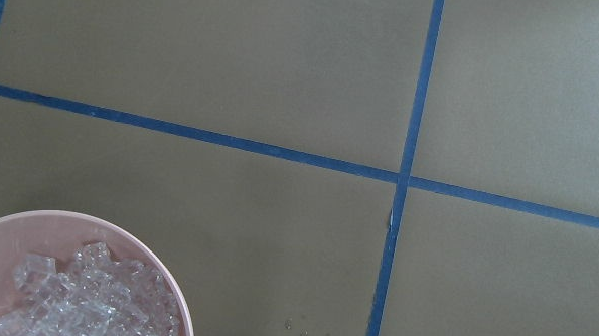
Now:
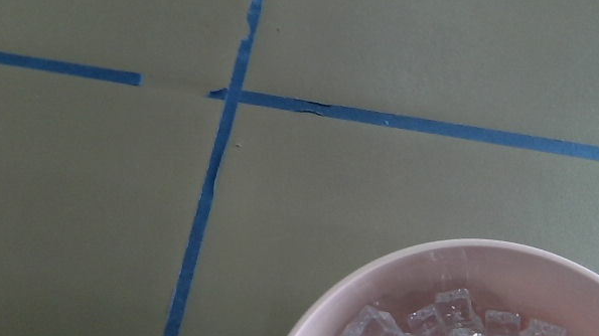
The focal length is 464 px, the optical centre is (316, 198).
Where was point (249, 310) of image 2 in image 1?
out of view
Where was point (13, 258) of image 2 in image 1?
out of view
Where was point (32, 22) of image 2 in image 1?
out of view
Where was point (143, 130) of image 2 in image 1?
out of view
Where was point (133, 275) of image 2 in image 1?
out of view
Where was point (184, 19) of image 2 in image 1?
out of view
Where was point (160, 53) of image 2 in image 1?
out of view
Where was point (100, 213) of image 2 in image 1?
out of view
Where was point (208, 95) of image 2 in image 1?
out of view
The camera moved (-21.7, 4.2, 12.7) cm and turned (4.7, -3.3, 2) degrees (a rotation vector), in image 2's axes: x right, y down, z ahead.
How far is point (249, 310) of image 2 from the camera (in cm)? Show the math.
Same point in image 1: out of view, so can't triangulate
Depth ≈ 28.7 cm
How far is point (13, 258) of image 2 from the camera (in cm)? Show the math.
Same point in image 1: out of view, so can't triangulate
Depth ≈ 29.8 cm
